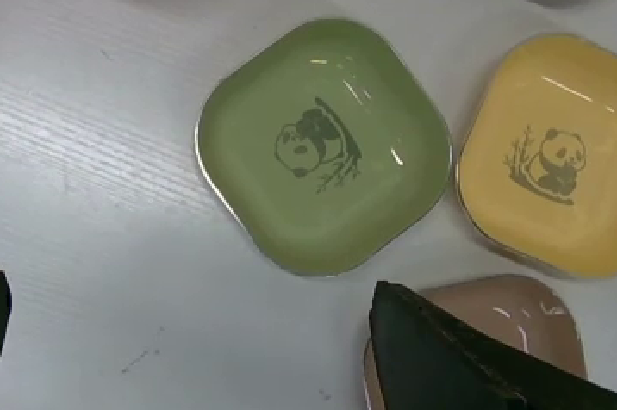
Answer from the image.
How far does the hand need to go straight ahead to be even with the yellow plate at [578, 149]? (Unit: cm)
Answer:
I'd say 25.1 cm.
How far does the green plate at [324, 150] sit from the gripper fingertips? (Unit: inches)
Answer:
Approximately 12.6 in.
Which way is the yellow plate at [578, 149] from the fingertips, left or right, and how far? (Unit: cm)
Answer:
Best guess: 25.6 cm right.
